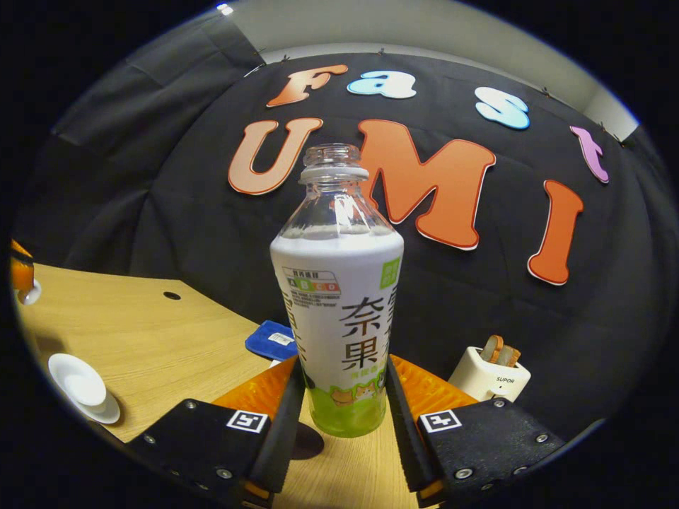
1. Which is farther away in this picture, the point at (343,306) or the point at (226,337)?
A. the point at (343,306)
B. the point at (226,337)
B
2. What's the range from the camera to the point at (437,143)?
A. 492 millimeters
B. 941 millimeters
A
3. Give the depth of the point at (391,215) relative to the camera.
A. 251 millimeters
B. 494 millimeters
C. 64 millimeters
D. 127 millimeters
B
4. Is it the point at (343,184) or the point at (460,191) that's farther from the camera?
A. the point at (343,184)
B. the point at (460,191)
B
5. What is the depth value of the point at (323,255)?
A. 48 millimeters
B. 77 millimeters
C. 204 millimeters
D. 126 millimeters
B
